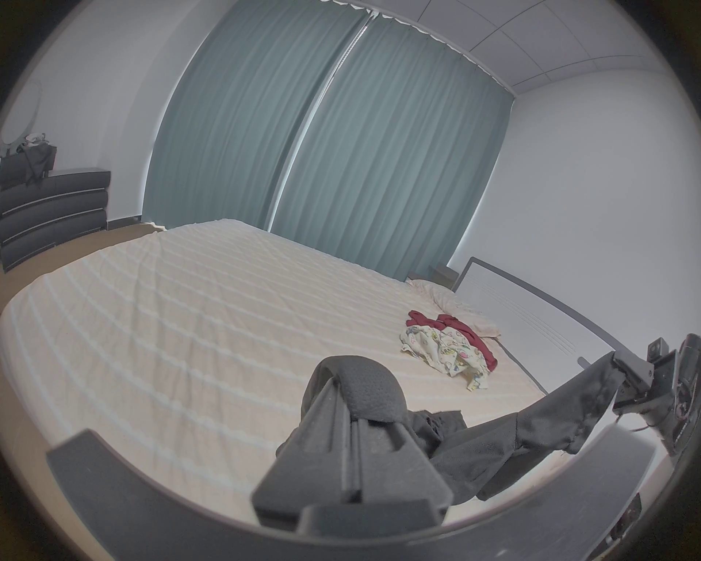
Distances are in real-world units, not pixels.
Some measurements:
Q: Measure the straight-line distance from the spot at [258, 274] to the spot at [414, 192]. Tell me briefly.
A: roughly 152 centimeters
Q: Measure the straight-line distance from the spot at [355, 252] to the spot at [497, 210]. Tell me briefly.
A: roughly 139 centimeters
Q: Measure the straight-line distance from the spot at [433, 409] to the spot at [415, 321]. Tell me briefly.
A: roughly 47 centimeters
Q: The spot at [258, 274] or the spot at [497, 210], which one's closer? Tell me briefly.
A: the spot at [258, 274]
Q: What's the distance to the spot at [415, 321] from the camera position? Tell me briefly.
A: 85 centimeters or so.
